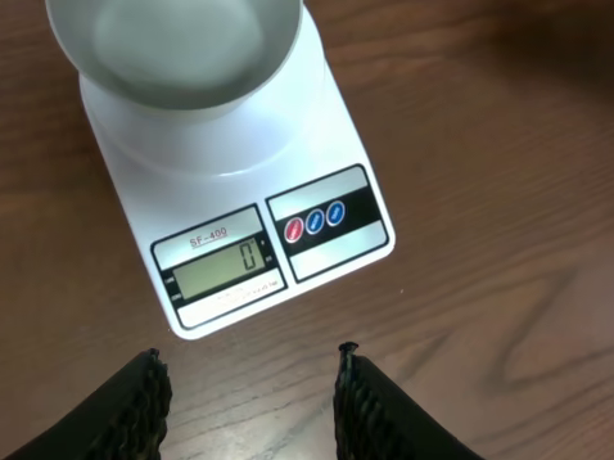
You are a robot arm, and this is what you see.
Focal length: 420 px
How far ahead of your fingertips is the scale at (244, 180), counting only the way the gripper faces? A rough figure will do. 17 centimetres
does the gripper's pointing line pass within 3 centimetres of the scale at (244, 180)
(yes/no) yes
